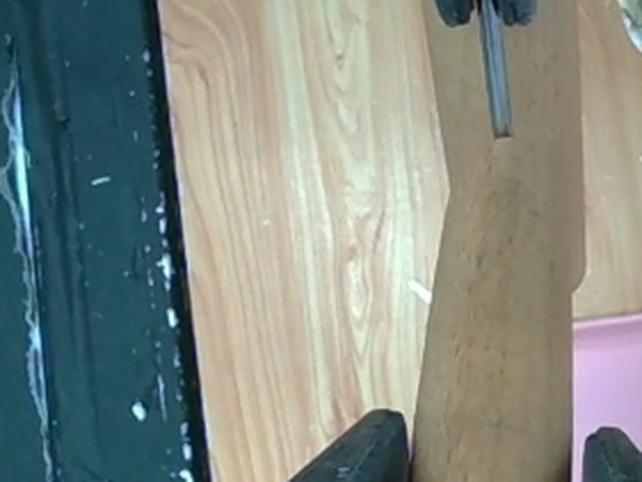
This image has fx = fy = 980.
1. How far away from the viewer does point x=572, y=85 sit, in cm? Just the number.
18.0
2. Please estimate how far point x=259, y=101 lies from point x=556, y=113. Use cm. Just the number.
28.8
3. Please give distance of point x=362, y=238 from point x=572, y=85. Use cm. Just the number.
25.0
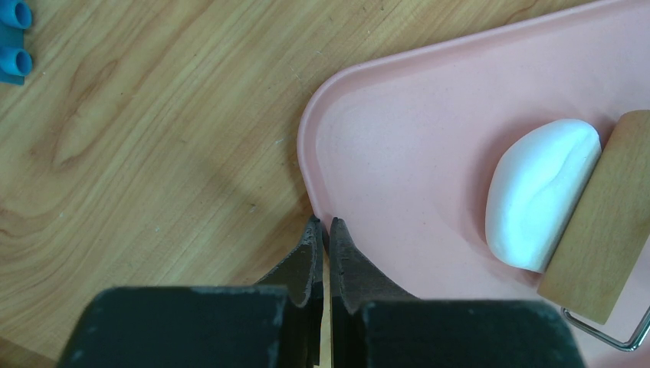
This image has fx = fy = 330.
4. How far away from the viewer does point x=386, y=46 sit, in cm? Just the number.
15.0
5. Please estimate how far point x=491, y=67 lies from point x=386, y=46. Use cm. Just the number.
5.3
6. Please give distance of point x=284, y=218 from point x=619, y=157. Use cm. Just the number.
15.9
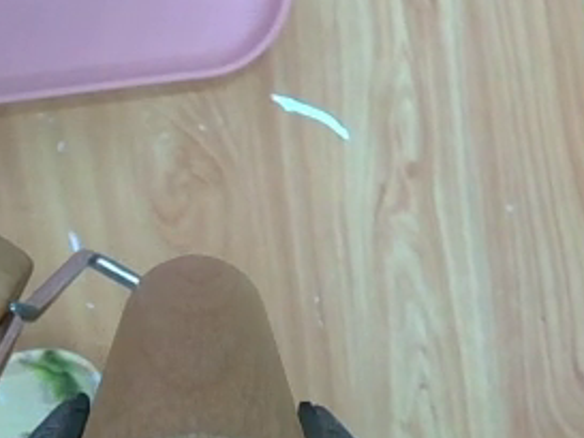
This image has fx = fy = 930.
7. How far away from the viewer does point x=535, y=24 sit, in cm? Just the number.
37.3
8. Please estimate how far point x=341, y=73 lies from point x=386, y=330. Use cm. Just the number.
10.3
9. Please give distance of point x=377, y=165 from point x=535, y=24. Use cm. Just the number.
8.0
